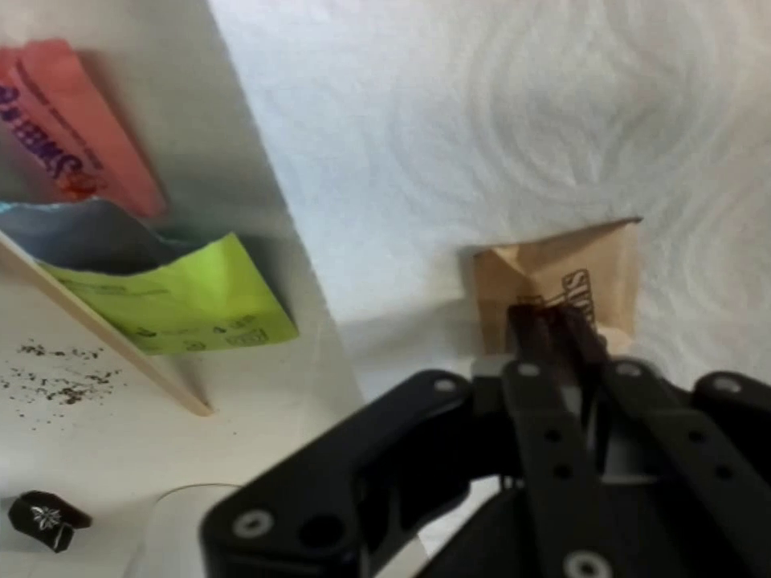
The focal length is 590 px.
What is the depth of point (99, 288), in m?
0.14
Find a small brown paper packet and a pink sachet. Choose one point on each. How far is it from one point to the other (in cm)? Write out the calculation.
Small brown paper packet: at (618, 274), depth ≈ 16.0 cm
Pink sachet: at (67, 128), depth ≈ 13.8 cm
Difference across the image ≈ 14.0 cm
Depth difference = 16.0 - 13.8 = 2.2 cm
Straight-line distance = sqrt(difference across the image^2 + depth difference^2) = sqrt(14.0^2 + 2.2^2) = 14.2 cm
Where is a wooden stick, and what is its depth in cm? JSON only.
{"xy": [79, 305], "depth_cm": 15.0}
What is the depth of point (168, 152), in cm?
15.0
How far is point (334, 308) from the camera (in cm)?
15.4
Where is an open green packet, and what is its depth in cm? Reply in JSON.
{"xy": [183, 298], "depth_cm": 15.0}
